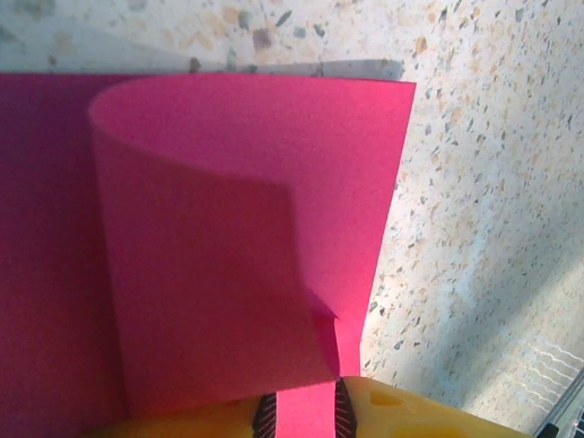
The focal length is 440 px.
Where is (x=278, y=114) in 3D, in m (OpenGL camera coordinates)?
(-0.002, 0.016, -0.070)

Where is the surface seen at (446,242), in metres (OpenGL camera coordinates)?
(0.045, -0.007, -0.128)

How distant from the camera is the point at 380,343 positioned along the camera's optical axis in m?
0.12

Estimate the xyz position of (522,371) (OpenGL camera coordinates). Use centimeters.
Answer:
(14.2, -9.4, -26.3)

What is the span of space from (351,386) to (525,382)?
0.840ft

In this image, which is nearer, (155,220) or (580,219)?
(155,220)

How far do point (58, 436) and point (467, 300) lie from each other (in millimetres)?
135

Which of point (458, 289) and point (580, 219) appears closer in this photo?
point (458, 289)

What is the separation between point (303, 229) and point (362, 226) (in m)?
0.02

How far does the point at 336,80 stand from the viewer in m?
0.07

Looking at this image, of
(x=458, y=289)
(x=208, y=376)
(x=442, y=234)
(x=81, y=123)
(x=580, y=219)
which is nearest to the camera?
(x=81, y=123)

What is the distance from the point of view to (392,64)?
0.09m

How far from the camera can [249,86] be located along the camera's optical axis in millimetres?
65

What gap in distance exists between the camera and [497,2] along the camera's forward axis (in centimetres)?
10.4

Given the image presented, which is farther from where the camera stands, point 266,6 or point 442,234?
point 442,234

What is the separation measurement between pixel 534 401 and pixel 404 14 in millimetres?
351

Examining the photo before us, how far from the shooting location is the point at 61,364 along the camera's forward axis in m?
0.06

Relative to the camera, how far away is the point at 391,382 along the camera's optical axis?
5.32 inches

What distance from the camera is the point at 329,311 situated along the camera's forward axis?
97 millimetres

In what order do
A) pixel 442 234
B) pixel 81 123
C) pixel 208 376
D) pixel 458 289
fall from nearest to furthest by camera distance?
pixel 81 123 < pixel 208 376 < pixel 442 234 < pixel 458 289

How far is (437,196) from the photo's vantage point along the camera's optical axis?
115mm

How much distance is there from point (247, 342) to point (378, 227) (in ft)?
0.12

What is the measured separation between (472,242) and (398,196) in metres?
0.05
